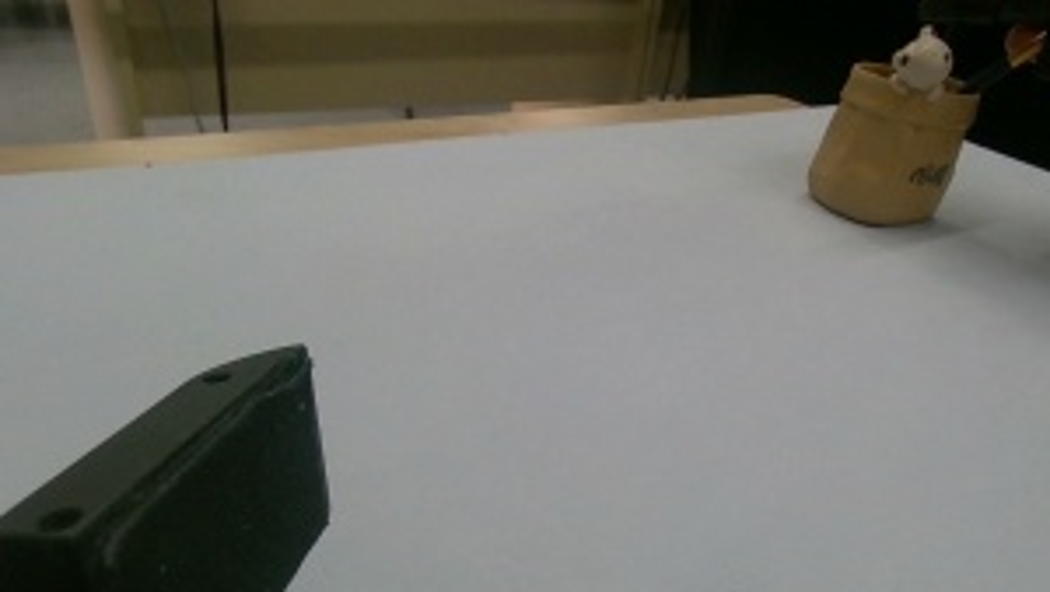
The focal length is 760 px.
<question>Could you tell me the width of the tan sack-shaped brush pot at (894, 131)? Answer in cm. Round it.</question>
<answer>7 cm</answer>
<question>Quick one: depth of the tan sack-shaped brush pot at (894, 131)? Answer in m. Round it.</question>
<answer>0.41 m</answer>
